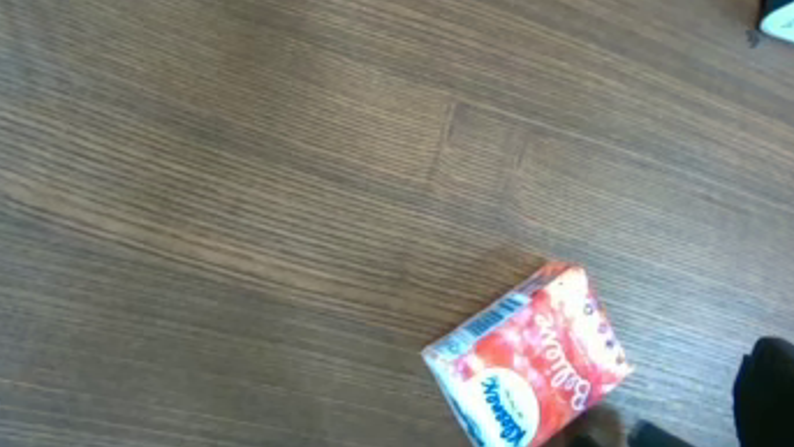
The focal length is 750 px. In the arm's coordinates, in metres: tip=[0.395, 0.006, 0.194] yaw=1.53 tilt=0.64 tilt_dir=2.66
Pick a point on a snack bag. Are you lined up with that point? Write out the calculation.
Snack bag: pixel (528, 364)
Where the gripper would land if it went straight down: (204, 260)
Error right in the image: about 0.131 m
Error up in the image: about -0.043 m
Image right, in the arm's axes = (cos(yaw), sin(yaw)) = (cos(1.53), sin(1.53)) = (0.041, 0.999)
Image up, in the arm's axes = (-sin(yaw), cos(yaw)) = (-0.999, 0.041)
Move = error right * image right + error up * image up = 0.131 * (0.041, 0.999) + (-0.043) * (-0.999, 0.041) = (0.048, 0.129) m
Target = tip + move = (0.395, 0.006) + (0.048, 0.129) = (0.443, 0.135) m
Distance to move = sqrt(0.048^2 + 0.129^2) = 0.138 m
Lined up (within 0.02 m)? 0.138 >= 0.02, so no
